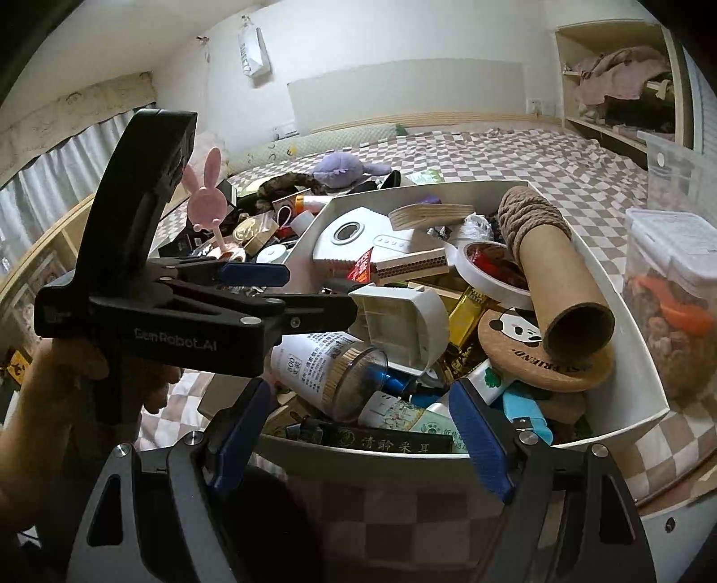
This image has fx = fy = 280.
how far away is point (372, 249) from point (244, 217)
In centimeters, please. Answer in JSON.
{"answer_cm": 42.1}
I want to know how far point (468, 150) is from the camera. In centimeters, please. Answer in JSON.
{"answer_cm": 74.3}
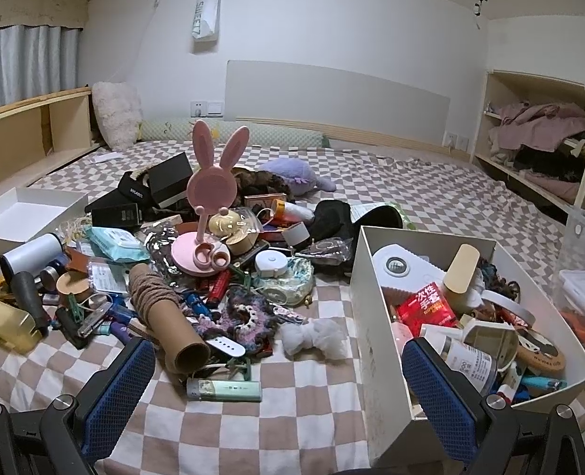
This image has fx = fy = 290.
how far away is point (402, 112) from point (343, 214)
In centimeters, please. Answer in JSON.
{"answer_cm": 105.0}
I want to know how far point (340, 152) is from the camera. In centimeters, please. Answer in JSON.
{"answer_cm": 119.6}
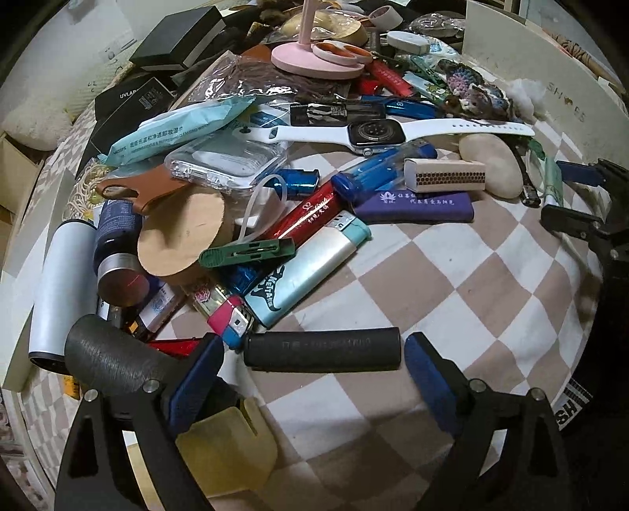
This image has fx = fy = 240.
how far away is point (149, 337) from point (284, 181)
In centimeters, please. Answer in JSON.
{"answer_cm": 13.9}
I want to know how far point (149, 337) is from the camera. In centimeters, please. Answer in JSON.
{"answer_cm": 13.4}
